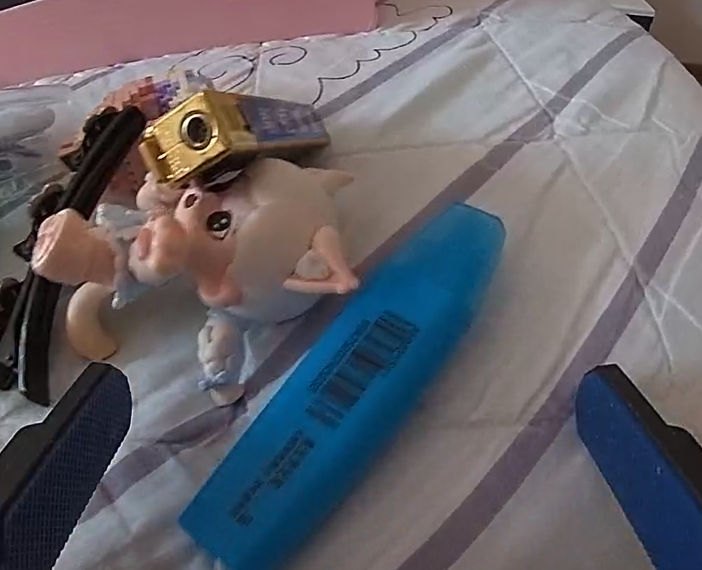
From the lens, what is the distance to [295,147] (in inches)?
5.78

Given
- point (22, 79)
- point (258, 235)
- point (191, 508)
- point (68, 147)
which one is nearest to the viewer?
point (191, 508)

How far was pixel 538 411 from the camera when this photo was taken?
4.42 inches

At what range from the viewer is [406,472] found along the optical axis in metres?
0.107

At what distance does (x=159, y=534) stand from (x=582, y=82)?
0.213m

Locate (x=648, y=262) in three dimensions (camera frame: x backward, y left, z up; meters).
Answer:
(-0.134, -0.083, 0.004)

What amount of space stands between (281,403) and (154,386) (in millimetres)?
39

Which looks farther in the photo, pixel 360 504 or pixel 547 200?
pixel 547 200

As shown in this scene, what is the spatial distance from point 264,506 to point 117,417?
0.036 meters

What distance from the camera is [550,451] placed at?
106 millimetres

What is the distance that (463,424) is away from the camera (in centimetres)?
11.2

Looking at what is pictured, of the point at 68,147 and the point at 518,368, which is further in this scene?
the point at 68,147

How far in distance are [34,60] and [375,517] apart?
280 mm

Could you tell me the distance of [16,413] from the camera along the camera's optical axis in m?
0.120

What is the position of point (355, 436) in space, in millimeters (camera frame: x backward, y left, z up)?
(-102, -1, -30)

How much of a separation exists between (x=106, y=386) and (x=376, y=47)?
0.189 m

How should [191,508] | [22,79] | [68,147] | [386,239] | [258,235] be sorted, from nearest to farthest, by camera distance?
[191,508], [258,235], [386,239], [68,147], [22,79]

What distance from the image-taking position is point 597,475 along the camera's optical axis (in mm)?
101

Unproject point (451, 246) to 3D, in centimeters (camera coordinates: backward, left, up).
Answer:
(-12.6, -2.4, 0.9)

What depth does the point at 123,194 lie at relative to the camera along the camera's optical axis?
6.30 inches

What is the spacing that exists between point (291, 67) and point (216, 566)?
195 mm

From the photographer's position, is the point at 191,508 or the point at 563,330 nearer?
the point at 191,508

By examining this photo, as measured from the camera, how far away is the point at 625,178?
156 millimetres
